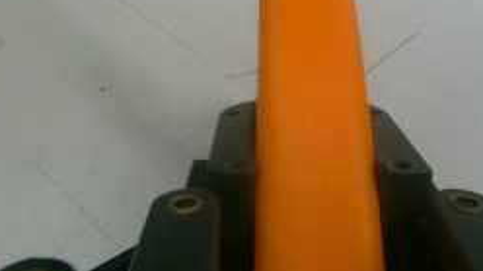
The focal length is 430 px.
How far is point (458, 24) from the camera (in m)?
0.253
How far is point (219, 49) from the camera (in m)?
0.227
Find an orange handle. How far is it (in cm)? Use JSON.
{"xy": [318, 250], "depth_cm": 7.2}
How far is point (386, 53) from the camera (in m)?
0.235
